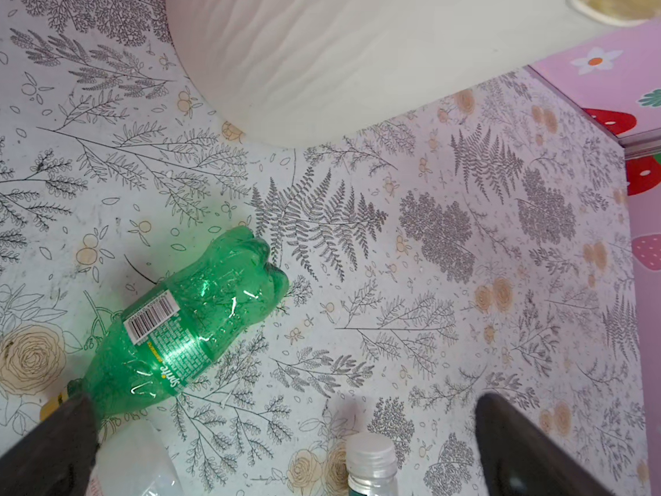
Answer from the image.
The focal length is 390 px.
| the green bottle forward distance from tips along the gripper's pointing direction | 11.6 centimetres |
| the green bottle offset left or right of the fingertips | 5.9 centimetres left |
